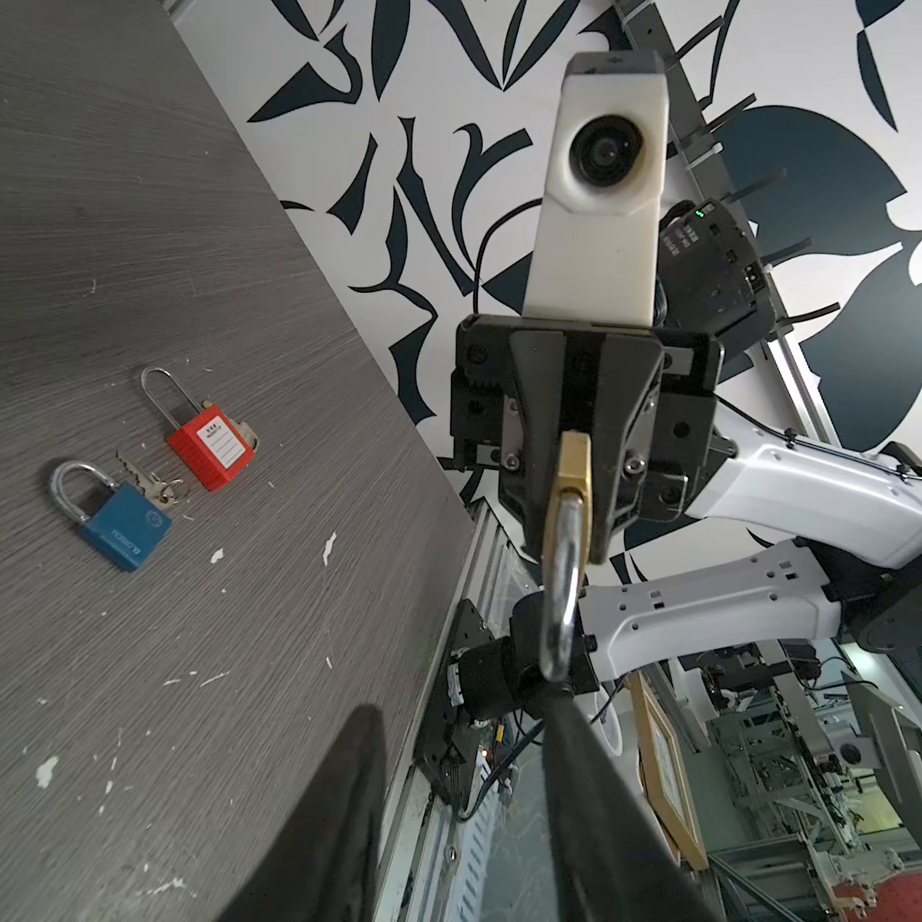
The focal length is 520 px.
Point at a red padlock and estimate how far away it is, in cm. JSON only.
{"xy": [214, 446], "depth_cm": 35.5}
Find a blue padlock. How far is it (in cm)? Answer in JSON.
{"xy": [127, 526], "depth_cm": 28.6}
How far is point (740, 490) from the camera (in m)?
0.32
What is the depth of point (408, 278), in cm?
70.3
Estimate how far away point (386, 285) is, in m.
0.71
